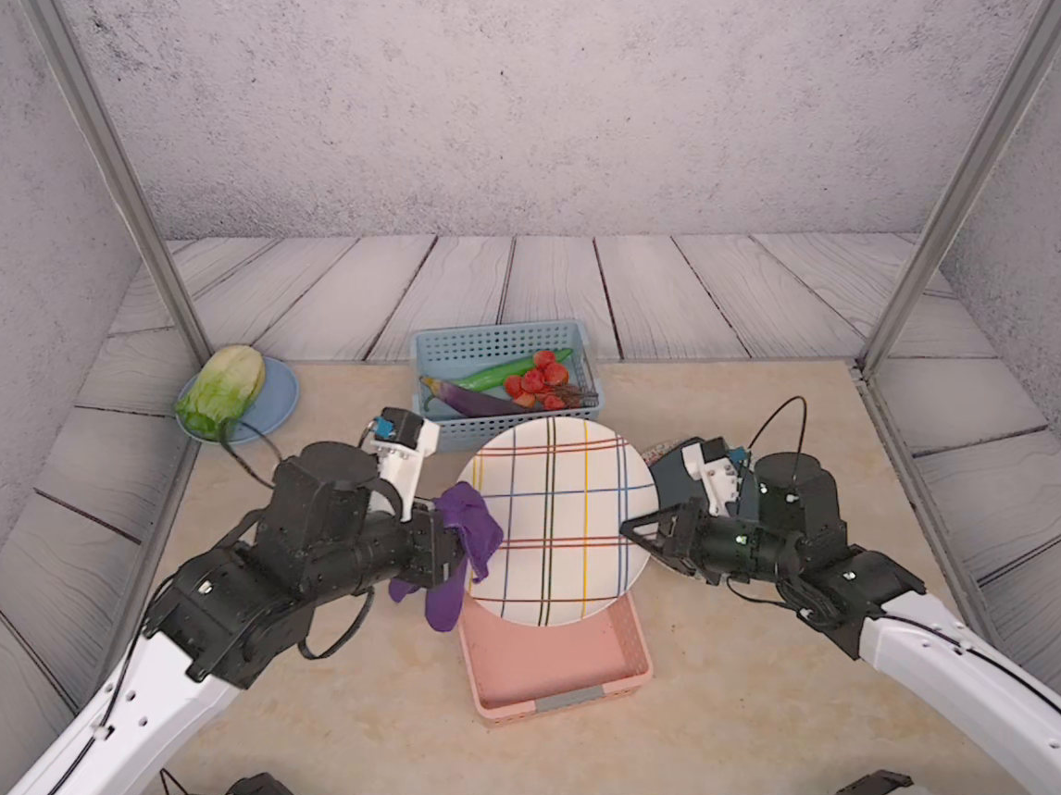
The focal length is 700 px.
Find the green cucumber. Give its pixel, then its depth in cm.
(485, 380), 118.4 cm
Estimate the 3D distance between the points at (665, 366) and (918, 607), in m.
0.74
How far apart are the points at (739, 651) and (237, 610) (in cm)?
68.8
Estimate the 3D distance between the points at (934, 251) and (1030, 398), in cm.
28.0
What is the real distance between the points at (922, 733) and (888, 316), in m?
0.66
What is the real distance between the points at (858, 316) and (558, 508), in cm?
73.0
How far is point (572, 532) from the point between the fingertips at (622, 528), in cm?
5.7
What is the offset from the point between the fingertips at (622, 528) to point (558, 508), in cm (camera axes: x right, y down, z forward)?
-6.7, -1.7, 4.0
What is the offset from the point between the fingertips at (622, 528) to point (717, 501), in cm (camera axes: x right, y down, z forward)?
8.8, -3.7, -5.4
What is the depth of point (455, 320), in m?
1.21
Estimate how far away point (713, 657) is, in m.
0.90
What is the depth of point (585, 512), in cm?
79.7
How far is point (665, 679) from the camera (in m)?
0.88
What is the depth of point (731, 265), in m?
1.12
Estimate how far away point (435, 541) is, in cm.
57.0
